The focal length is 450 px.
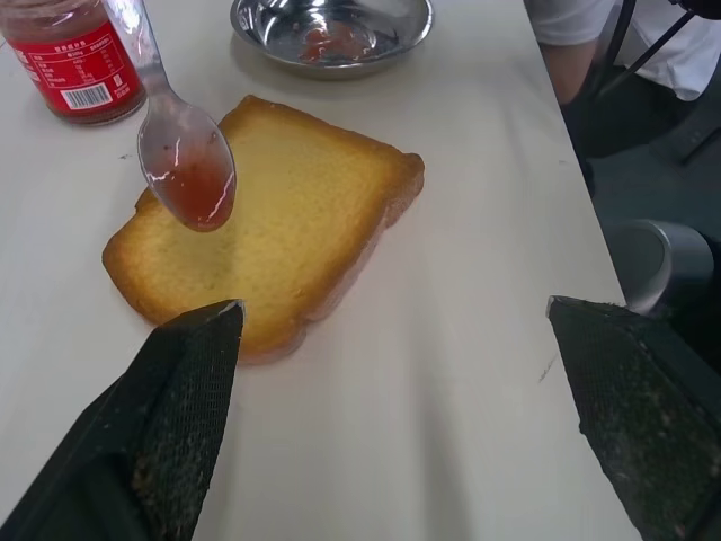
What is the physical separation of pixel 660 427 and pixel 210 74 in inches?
11.94

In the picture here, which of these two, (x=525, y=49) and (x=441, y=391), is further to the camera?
(x=525, y=49)

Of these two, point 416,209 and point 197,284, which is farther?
point 416,209

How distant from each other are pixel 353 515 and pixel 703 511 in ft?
0.381

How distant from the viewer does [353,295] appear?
20.0 cm

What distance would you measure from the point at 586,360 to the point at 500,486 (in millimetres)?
94

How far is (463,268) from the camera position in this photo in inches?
8.20

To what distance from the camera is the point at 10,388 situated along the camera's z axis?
6.89 inches

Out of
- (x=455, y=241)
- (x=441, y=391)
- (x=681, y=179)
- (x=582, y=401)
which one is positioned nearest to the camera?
(x=582, y=401)

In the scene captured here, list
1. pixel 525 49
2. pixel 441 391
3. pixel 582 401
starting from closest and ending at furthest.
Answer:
pixel 582 401
pixel 441 391
pixel 525 49

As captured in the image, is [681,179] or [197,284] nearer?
[197,284]

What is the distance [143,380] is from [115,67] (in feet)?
0.781

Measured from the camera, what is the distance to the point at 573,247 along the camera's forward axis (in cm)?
21.7

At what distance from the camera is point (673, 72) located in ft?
2.545

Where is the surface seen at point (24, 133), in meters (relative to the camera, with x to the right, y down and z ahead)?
(-0.196, -0.081, 0.255)

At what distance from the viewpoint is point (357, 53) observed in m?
0.303

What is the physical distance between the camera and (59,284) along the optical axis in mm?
200

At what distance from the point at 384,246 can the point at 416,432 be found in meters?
0.087

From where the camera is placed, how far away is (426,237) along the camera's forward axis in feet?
0.715

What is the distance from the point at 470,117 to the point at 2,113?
28.2 cm

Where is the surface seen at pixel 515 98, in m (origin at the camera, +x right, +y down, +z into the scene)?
(0.097, -0.110, 0.279)

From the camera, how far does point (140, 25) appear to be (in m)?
0.124

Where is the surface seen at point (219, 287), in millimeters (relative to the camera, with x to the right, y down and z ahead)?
(-58, 6, 181)
